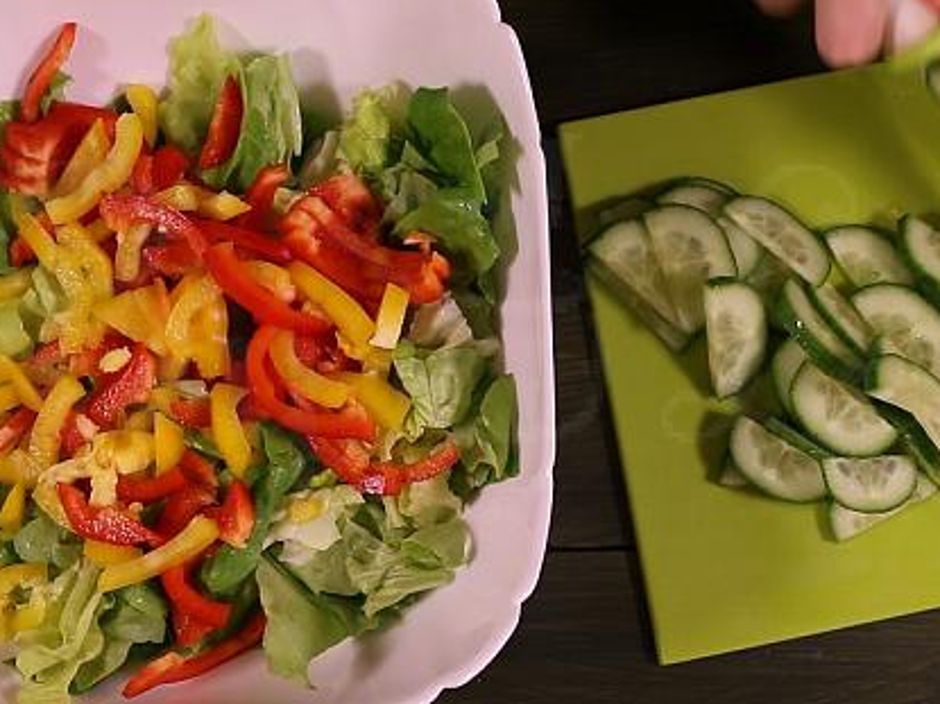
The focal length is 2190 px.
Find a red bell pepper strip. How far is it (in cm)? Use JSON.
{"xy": [195, 664], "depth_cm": 79.0}
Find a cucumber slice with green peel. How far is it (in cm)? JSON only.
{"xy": [687, 256], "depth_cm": 88.7}
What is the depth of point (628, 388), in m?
0.887
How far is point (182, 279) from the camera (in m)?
0.804
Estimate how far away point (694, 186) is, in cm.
90.5
